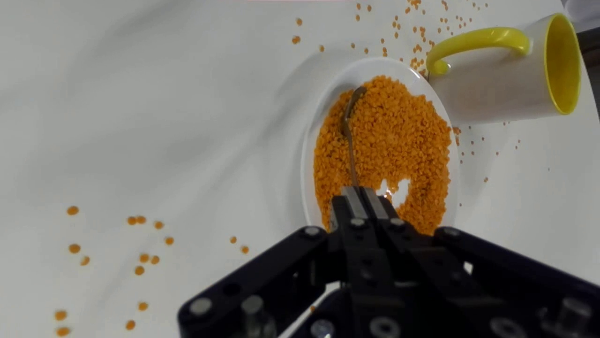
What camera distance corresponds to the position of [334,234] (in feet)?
0.411

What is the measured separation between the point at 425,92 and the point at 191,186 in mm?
215

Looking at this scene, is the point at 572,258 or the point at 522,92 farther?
the point at 572,258

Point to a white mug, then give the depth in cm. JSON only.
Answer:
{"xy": [497, 89], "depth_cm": 26.7}

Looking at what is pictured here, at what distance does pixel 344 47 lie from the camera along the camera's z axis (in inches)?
9.94

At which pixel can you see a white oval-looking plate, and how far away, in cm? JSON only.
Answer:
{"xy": [308, 155], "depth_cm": 22.1}

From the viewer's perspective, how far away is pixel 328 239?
0.120m

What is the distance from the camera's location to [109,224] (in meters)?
0.159

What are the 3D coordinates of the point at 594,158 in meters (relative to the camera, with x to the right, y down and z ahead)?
(0.578, -0.019, 0.620)

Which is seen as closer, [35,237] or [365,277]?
[365,277]

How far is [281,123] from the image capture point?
21.7 centimetres

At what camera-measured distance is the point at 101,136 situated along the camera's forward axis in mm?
158

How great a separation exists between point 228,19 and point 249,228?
0.130 metres

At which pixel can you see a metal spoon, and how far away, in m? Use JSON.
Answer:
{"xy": [351, 155], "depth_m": 0.239}

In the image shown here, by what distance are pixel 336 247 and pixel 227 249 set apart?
9.5cm

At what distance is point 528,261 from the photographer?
0.104 metres

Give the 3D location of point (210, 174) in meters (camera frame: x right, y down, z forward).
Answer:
(-0.050, 0.004, 0.188)

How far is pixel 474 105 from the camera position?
288 mm

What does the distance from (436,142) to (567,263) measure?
427mm

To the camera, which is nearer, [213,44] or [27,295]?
[27,295]
